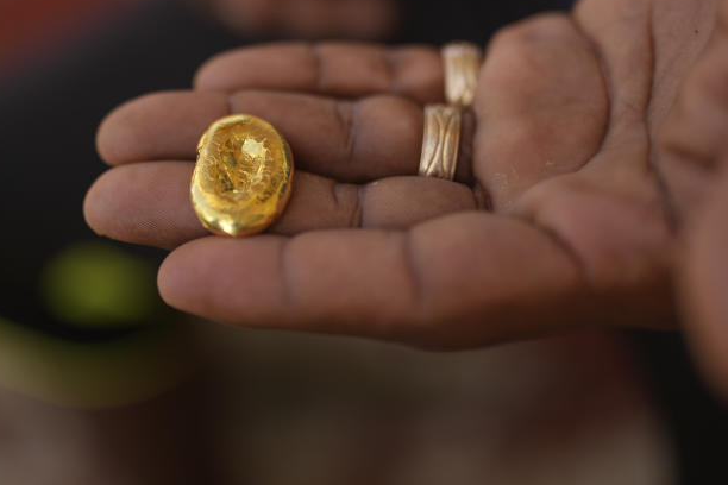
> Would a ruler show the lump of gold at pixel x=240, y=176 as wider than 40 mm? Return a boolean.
False
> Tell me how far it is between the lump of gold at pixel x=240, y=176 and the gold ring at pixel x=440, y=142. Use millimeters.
44 mm
